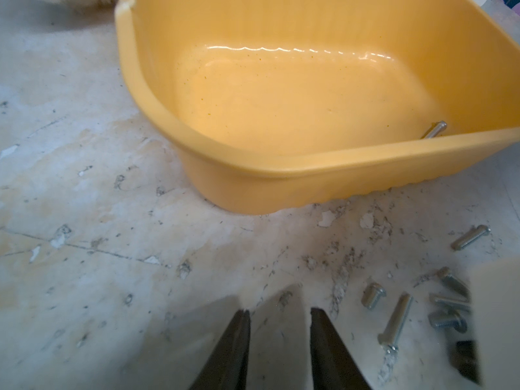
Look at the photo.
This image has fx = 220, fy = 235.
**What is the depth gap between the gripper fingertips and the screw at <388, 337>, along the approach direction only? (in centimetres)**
About 0.9 centimetres

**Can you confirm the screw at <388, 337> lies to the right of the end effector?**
Yes

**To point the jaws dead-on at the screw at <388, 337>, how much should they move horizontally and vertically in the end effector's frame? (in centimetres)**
5.5 centimetres to the right, 2.8 centimetres down

